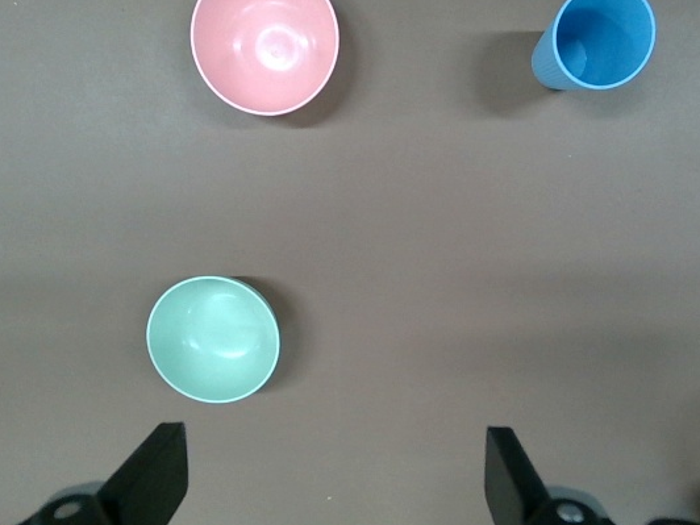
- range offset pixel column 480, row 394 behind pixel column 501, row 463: 449mm.
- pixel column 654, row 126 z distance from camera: 507mm.
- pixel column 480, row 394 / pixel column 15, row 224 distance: 549mm.
